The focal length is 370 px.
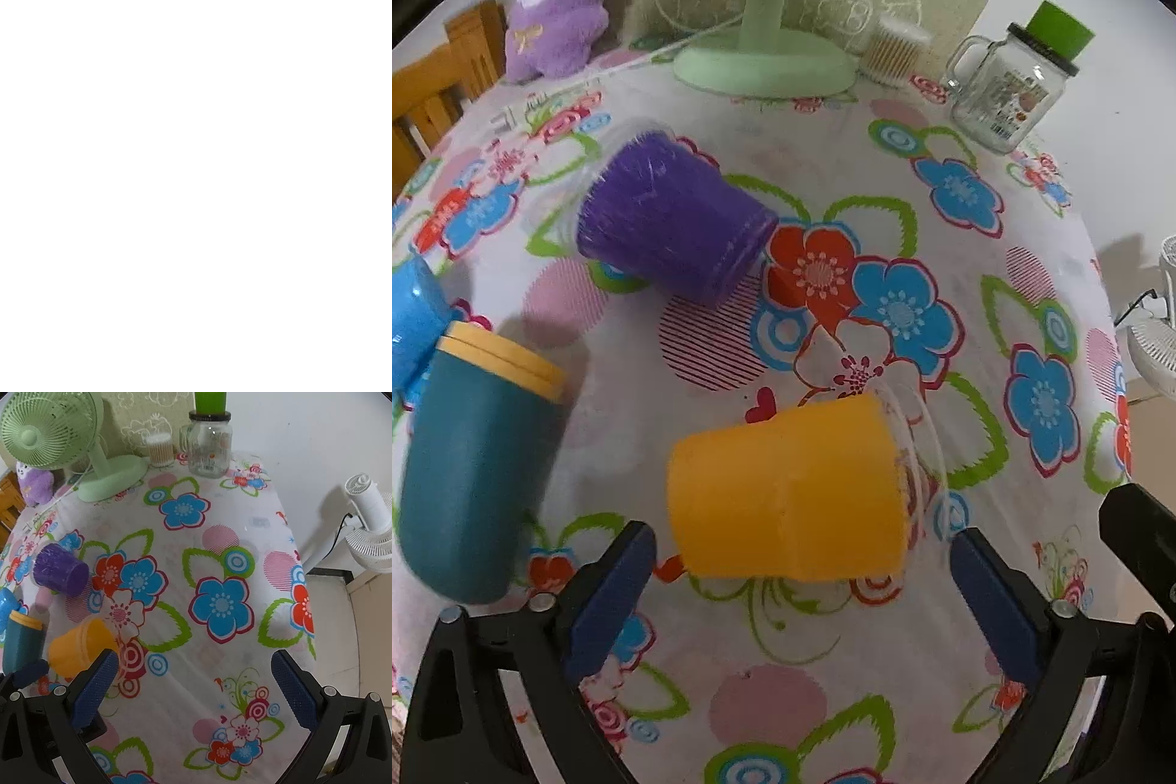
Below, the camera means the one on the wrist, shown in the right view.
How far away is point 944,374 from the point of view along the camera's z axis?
0.619 feet

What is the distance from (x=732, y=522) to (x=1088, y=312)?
1.055ft

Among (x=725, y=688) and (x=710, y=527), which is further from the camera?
(x=725, y=688)

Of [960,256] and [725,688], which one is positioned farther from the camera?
[960,256]

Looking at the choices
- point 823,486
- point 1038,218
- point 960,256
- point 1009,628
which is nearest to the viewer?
point 1009,628

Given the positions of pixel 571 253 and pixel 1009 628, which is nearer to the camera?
pixel 1009 628

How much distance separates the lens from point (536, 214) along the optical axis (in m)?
0.18

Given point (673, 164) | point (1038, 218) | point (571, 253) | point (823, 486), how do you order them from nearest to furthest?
point (823, 486) < point (673, 164) < point (571, 253) < point (1038, 218)

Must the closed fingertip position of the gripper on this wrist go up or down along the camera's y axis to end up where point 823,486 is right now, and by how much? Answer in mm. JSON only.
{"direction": "up", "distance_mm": 18}

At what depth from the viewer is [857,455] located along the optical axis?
0.10 metres

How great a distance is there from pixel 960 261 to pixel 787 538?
0.21 m

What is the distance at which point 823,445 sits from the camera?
4.22 inches

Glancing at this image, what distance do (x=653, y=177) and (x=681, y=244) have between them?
3.2 centimetres

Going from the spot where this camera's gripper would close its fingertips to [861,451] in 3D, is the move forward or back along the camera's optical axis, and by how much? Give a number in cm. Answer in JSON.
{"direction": "back", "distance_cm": 2.4}

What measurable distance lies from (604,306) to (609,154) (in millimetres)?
79

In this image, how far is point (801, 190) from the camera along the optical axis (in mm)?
210

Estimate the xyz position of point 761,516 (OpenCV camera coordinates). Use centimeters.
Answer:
(-0.7, 3.6, 10.5)

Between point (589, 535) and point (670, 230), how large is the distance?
0.445 feet

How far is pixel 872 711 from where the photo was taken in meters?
0.14

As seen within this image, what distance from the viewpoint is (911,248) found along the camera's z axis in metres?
0.21

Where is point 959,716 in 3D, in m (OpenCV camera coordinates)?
(0.103, 0.191, 0.136)

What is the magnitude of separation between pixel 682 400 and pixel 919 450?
11.7 centimetres

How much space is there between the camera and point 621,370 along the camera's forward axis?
0.17 meters

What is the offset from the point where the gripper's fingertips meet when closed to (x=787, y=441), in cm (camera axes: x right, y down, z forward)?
(-0.5, -2.9, -1.5)

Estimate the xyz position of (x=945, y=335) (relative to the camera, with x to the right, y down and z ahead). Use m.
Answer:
(0.091, -0.033, 0.195)

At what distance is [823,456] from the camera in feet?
0.34

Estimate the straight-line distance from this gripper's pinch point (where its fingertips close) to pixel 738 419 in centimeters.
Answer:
5.7
